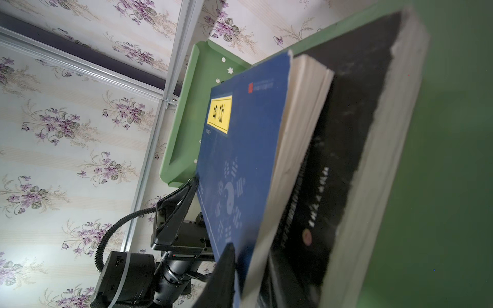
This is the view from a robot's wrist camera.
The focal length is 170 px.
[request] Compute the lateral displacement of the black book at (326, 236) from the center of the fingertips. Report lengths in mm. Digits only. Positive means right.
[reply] +32
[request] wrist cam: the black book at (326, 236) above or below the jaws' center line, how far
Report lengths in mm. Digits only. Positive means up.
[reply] +28
